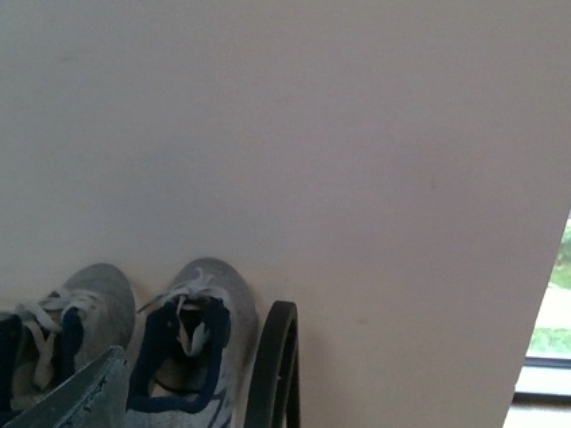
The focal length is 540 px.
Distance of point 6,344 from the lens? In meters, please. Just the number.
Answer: 0.385
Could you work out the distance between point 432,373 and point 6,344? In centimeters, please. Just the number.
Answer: 40.7
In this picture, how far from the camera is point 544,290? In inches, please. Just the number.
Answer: 19.8
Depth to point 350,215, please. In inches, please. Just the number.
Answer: 19.1
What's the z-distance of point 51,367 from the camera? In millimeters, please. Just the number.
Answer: 403
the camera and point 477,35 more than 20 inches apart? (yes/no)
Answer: No.
